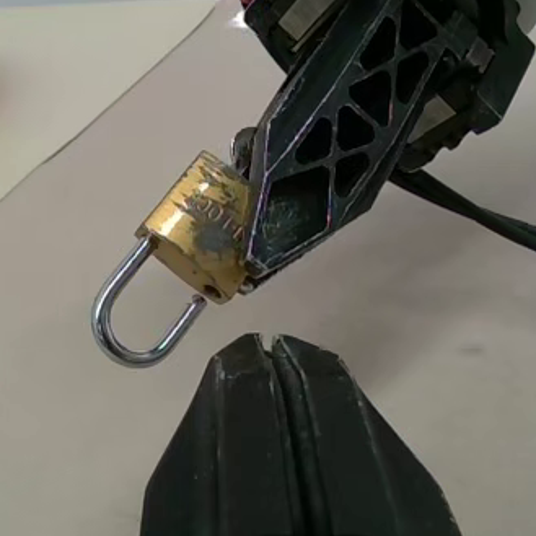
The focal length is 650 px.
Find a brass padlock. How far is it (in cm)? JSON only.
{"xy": [194, 232], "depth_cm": 12.2}
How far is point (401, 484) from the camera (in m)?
0.066
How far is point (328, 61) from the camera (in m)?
0.128
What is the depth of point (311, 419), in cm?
7.1
